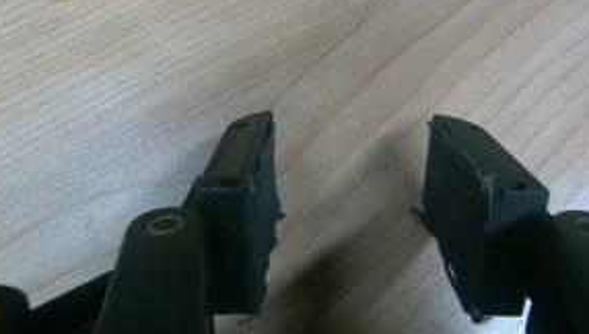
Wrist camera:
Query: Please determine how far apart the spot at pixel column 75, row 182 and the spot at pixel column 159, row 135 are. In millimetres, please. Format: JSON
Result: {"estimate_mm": 24}
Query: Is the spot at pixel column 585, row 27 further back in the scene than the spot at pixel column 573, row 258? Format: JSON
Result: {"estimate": true}
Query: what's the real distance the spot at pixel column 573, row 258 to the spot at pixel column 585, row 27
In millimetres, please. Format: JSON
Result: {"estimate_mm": 92}
